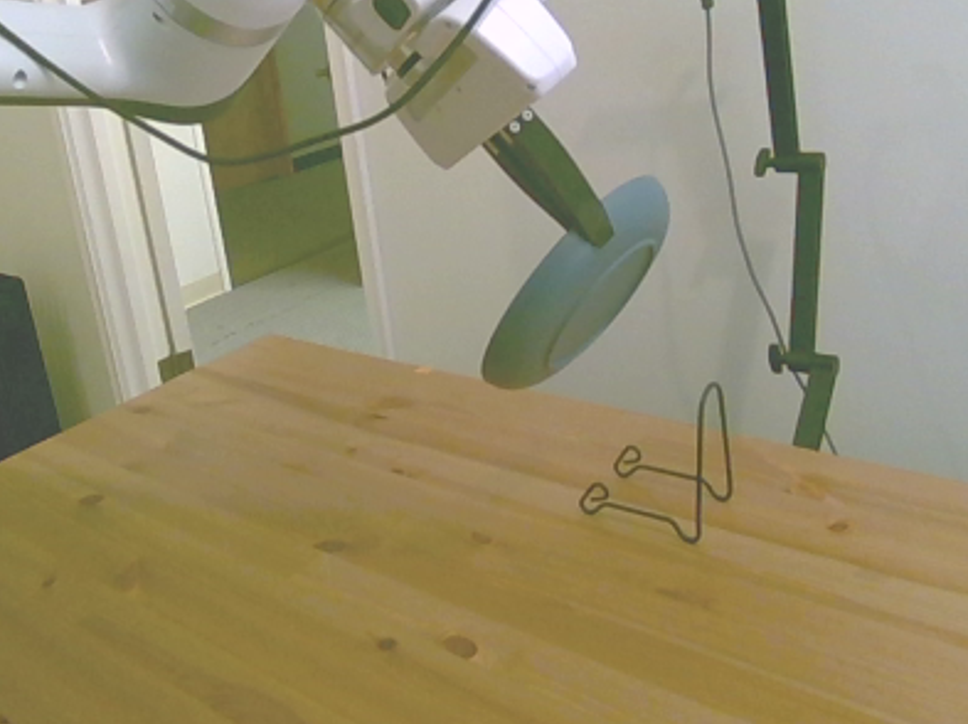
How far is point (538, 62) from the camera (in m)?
0.528
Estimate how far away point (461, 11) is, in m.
0.530
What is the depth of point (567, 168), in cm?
61.5
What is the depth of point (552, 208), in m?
0.632
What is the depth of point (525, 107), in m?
0.604
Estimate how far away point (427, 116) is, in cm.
66.6
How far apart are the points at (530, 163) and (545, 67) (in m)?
0.096
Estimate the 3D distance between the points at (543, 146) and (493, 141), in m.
0.036
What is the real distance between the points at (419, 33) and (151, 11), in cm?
15.3
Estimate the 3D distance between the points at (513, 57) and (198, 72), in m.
0.187
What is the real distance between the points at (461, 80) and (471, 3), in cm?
6.6
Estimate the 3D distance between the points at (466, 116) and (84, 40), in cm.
23.6
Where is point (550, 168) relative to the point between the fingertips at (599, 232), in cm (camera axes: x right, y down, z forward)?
-3.5, -4.0, -2.1
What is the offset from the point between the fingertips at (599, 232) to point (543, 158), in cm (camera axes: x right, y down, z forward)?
-4.0, -4.6, -2.3
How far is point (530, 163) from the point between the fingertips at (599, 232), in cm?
6.7
